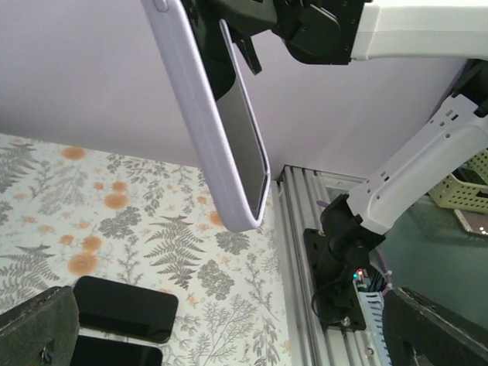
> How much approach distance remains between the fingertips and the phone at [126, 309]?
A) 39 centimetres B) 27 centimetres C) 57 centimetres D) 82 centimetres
B)
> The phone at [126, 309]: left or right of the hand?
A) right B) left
B)
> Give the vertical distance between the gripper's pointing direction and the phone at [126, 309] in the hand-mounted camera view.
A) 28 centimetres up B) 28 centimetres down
B)
